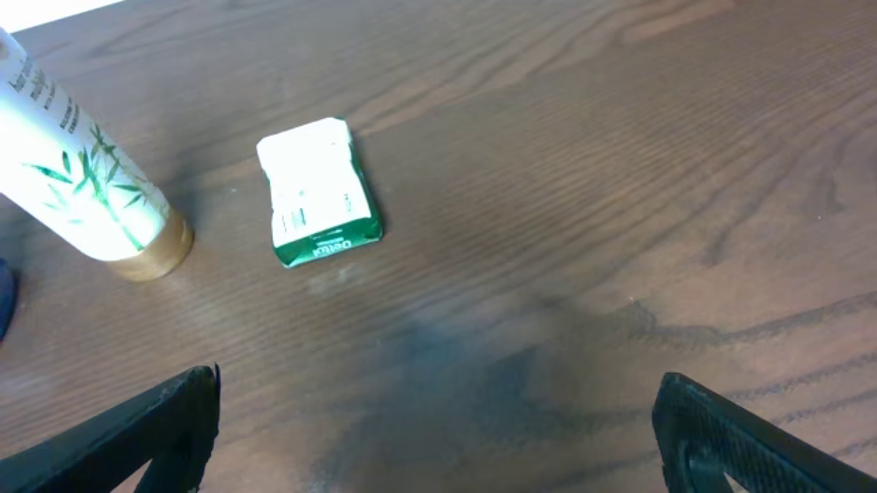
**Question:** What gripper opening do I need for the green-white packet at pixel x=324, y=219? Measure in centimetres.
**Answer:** 5.2 cm or so.

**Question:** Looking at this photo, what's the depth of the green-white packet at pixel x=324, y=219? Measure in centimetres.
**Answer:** 23.4 cm from the camera.

